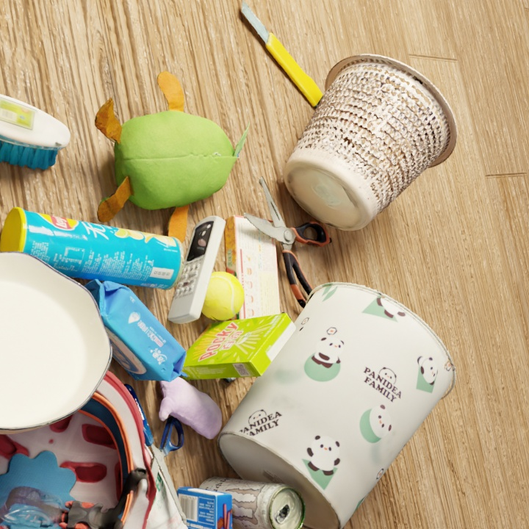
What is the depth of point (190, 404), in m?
0.83
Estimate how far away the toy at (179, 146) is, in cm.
87.6
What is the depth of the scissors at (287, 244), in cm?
100.0
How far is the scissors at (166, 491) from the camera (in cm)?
78.4
